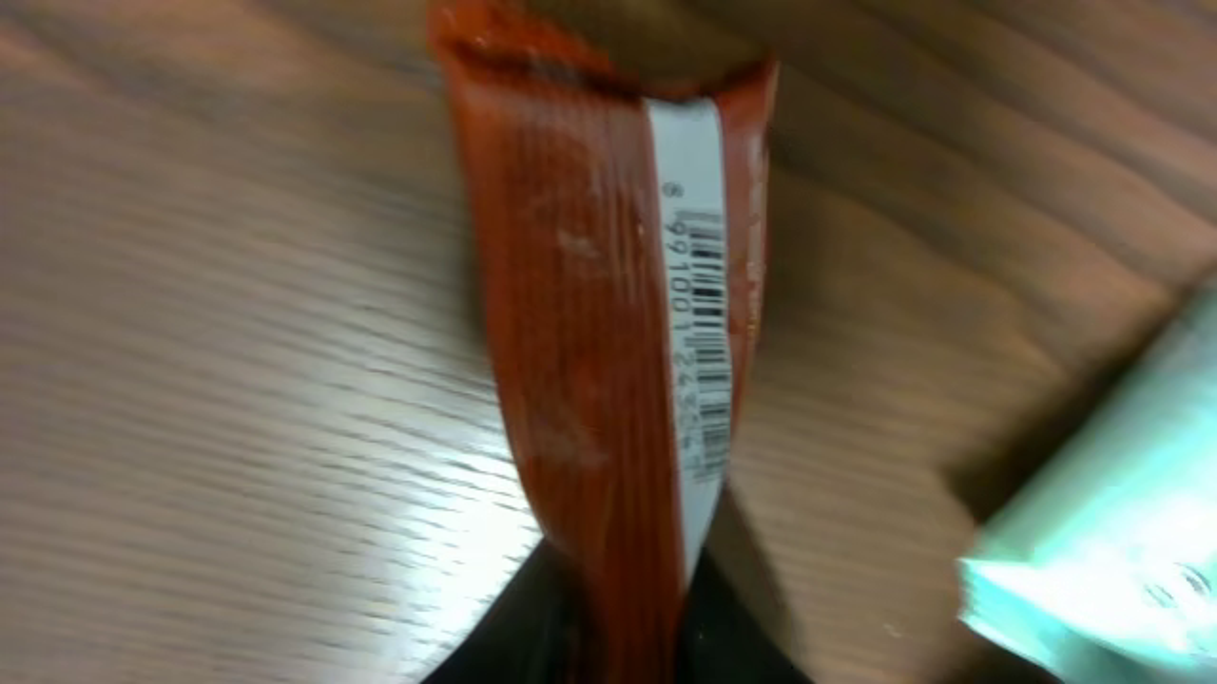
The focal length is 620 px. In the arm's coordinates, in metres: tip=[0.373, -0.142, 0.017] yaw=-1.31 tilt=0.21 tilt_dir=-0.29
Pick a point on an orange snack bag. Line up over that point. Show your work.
Orange snack bag: at (615, 173)
Going straight down, the gripper lands at: (592, 479)
Error right in the image ≈ 0.000 m
Error up in the image ≈ 0.058 m
Image right, in the arm's axes = (cos(yaw), sin(yaw)) = (cos(-1.31), sin(-1.31)) = (0.258, -0.966)
Image up, in the arm's axes = (-sin(yaw), cos(yaw)) = (0.966, 0.258)
Move = error right * image right + error up * image up = 0.000 * (0.258, -0.966) + 0.058 * (0.966, 0.258) = (0.056, 0.015) m
Target = tip + move = (0.373, -0.142) + (0.056, 0.015) = (0.429, -0.127) m
Distance to move = sqrt(0.056^2 + 0.015^2) = 0.058 m
Lined up before the move (within 0.02 m)? 0.058 >= 0.02, so no
